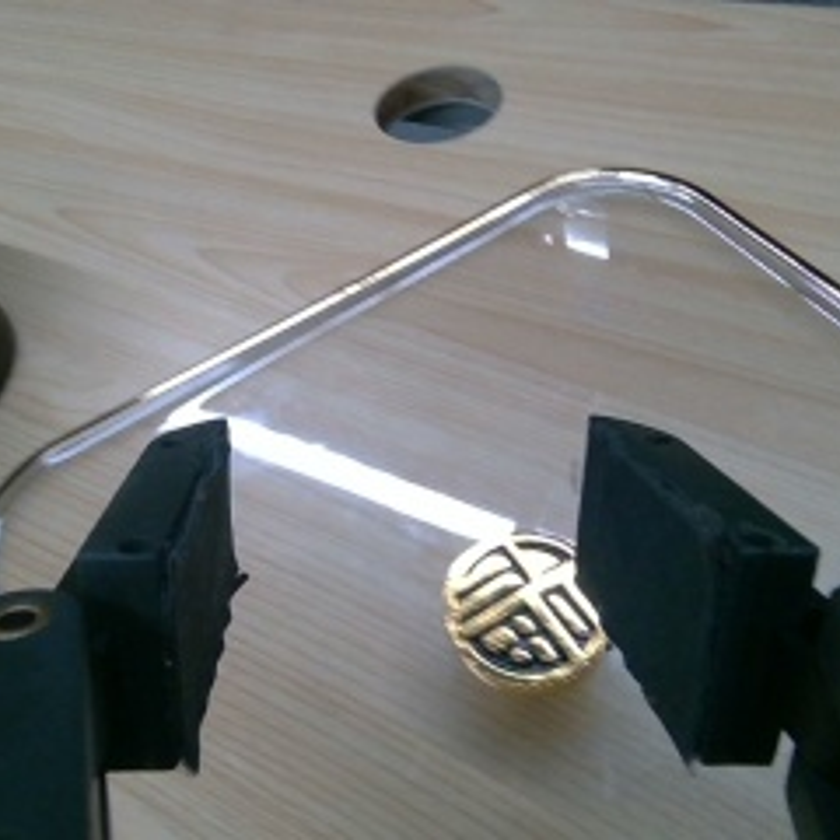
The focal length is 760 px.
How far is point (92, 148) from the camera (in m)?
0.33
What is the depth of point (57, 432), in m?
0.24
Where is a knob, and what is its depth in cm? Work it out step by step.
Position in the image: (519, 614)
Endpoints: (492, 539), (545, 683)
Size in pixels = sqrt((545 - 492)^2 + (683 - 539)^2) = 153 px
True size: about 3.1 cm
Depth = focal length * true size / size in pixels = 760 * 3.1 / 153 = 15.4 cm
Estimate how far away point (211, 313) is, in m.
0.26
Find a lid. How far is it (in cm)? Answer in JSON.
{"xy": [656, 316], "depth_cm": 22.1}
